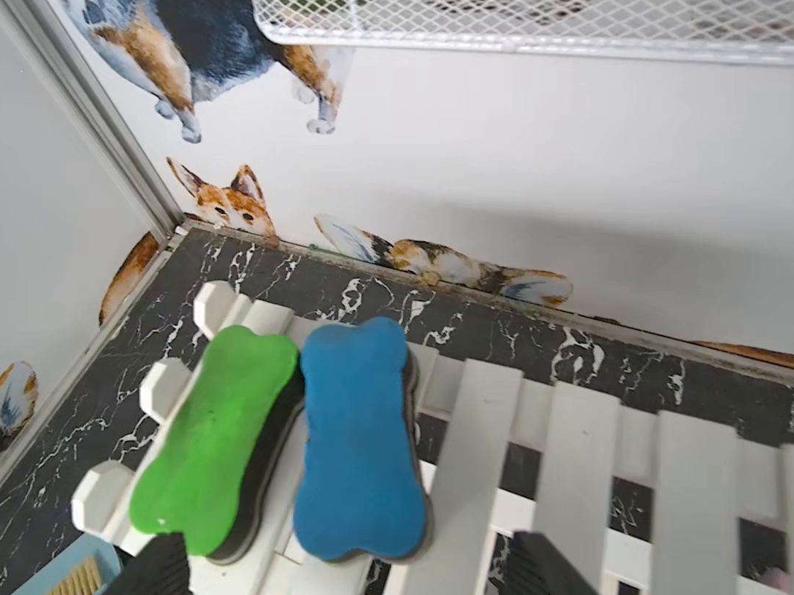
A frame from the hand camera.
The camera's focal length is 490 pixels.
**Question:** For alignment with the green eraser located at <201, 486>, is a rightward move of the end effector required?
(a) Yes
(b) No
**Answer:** b

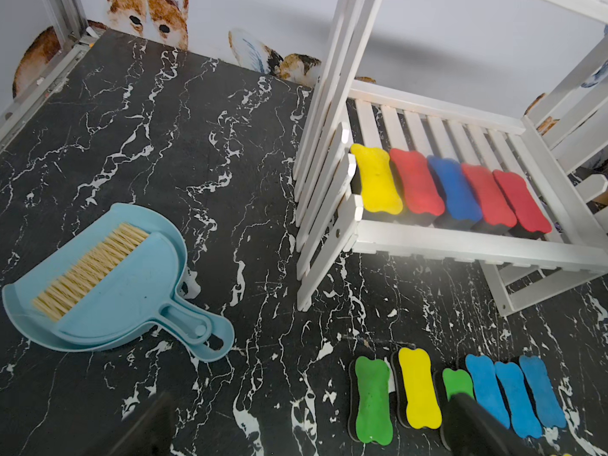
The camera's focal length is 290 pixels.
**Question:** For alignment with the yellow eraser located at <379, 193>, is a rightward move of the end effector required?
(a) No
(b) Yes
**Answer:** b

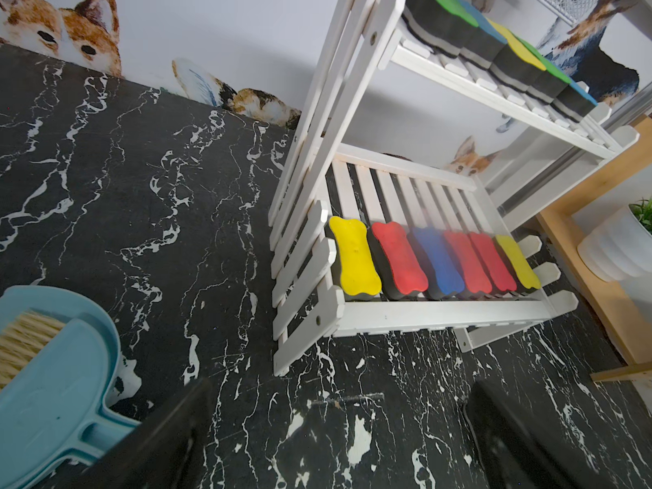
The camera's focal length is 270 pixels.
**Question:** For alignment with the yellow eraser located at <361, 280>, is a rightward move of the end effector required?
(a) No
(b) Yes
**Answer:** b

